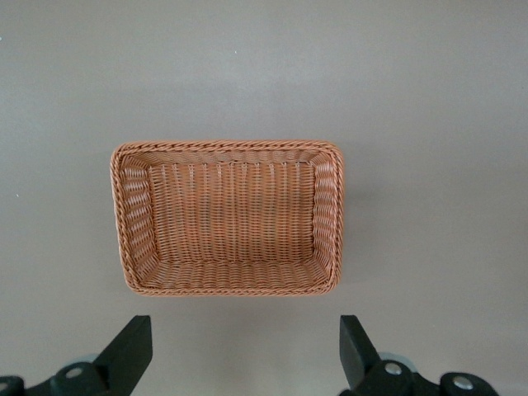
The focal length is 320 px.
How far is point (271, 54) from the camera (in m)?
0.49
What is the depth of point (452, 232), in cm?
55.2
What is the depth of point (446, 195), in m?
0.54
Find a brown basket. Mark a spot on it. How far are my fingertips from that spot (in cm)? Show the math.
Where the fingertips would meet: pixel (246, 322), depth: about 16.4 cm
Brown basket: pixel (239, 218), depth: about 54.3 cm
Ahead = object depth - fingertip depth = 54.3 - 16.4 = 37.9 cm
Right of the fingertips: about -3.5 cm
Down from the fingertips: about -3.4 cm
Straight-line distance = sqrt(ahead^2 + right^2 + down^2) = sqrt(37.9^2 + (-3.5)^2 + (-3.4)^2) = 38.2 cm
